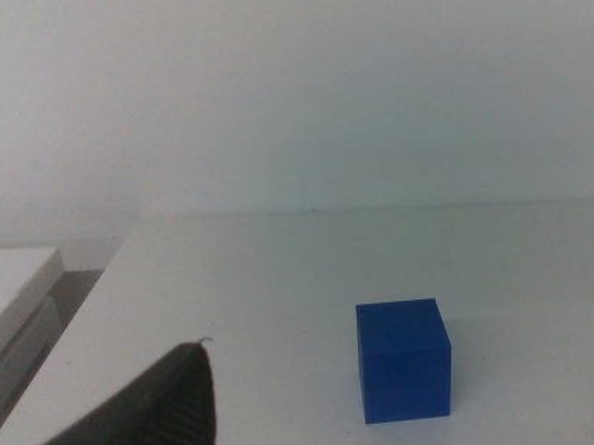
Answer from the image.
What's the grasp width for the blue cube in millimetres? 50 millimeters
